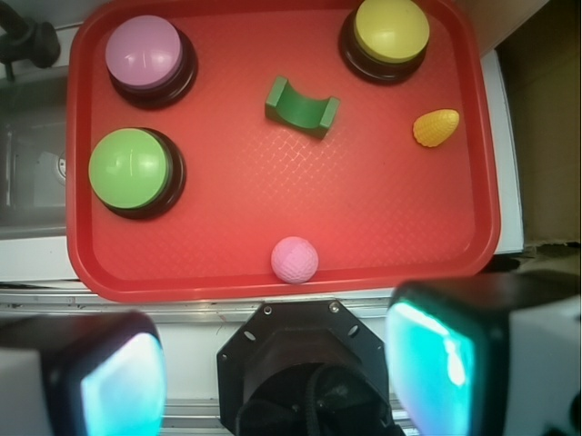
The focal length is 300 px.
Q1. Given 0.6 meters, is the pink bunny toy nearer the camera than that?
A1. This photo doesn't show any pink bunny toy.

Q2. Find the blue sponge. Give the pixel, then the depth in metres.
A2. The camera can't see the blue sponge from here.

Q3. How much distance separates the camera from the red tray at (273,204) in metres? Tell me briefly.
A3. It's roughly 0.293 meters from the lens.

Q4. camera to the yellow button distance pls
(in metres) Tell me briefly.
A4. Depth: 0.268 meters.

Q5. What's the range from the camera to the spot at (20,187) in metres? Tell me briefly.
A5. Approximately 0.304 meters.

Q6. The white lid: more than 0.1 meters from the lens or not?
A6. I don't see the white lid anywhere in the frame.

